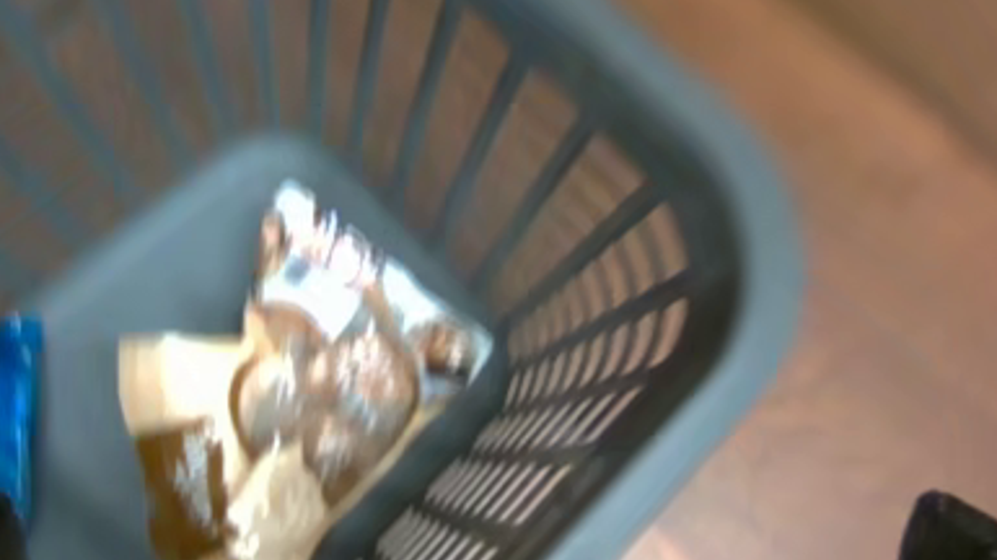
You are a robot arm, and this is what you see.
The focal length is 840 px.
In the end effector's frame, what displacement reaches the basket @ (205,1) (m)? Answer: 0.11 left / 0.00 up / 0.31 forward
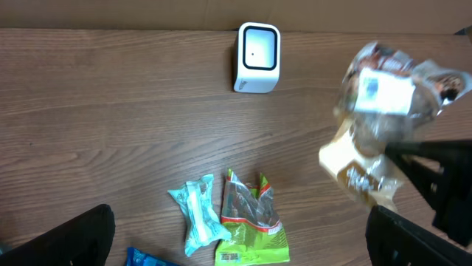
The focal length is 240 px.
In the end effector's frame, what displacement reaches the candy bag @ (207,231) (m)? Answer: 0.05 left / 0.25 down / 0.22 forward
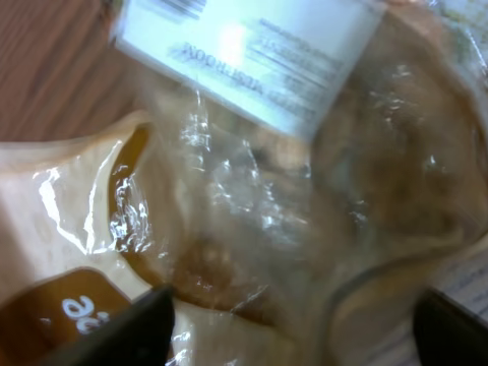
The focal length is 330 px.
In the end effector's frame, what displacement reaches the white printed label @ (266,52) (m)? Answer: 0.01 left / 0.06 up / 0.06 forward
